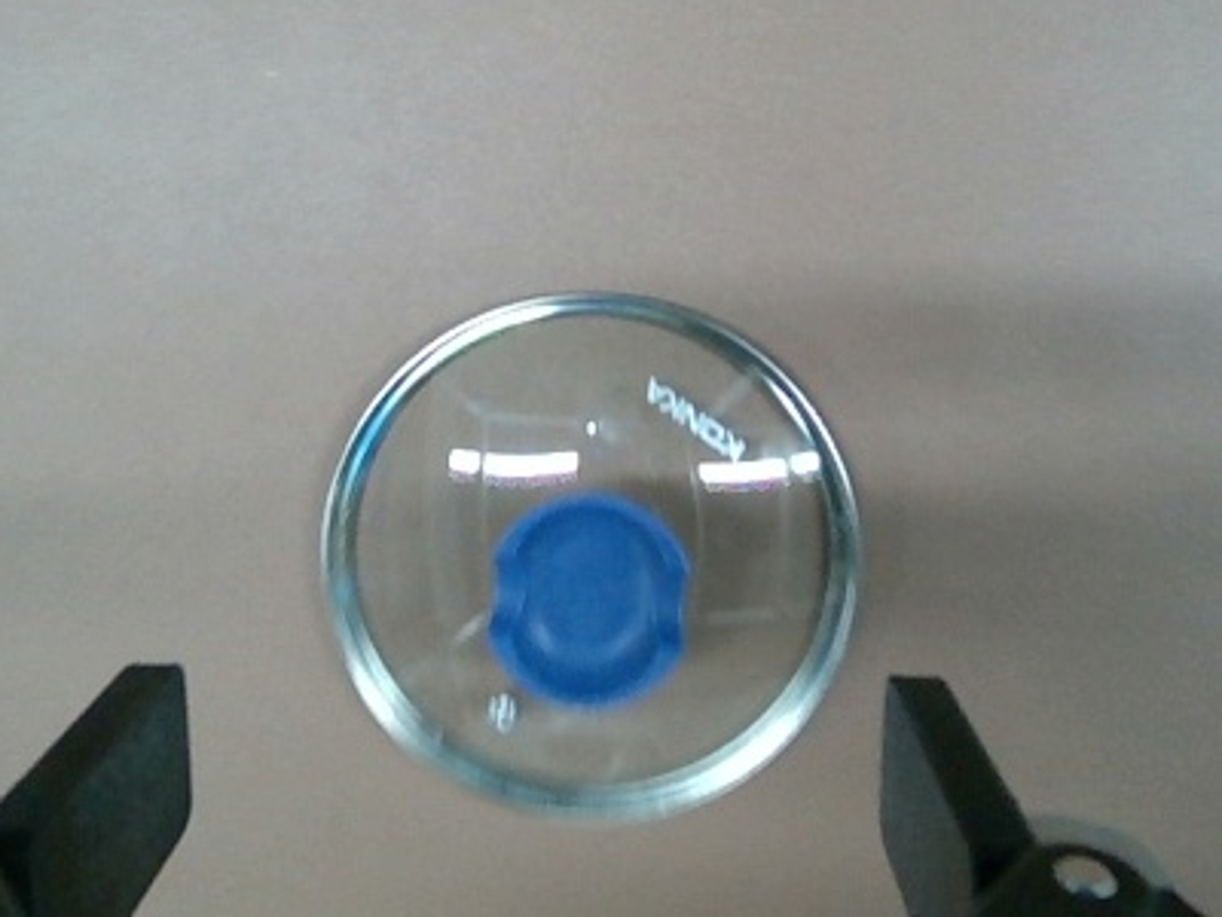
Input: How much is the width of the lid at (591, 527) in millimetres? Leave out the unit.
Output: 172
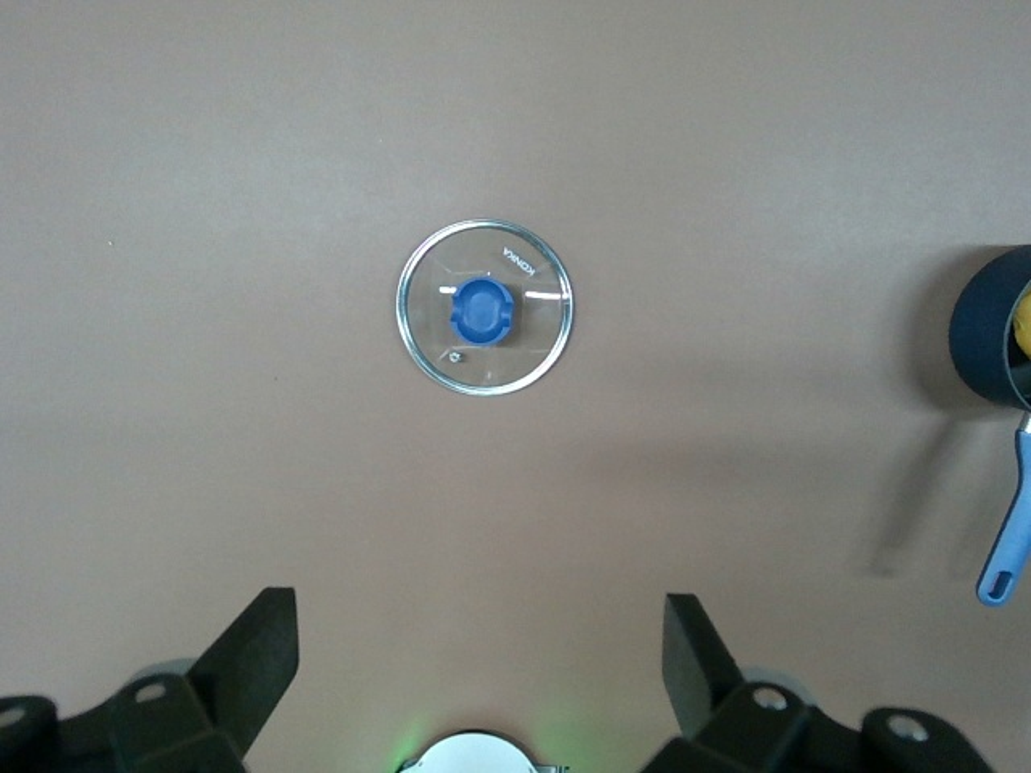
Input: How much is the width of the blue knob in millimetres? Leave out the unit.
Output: 54
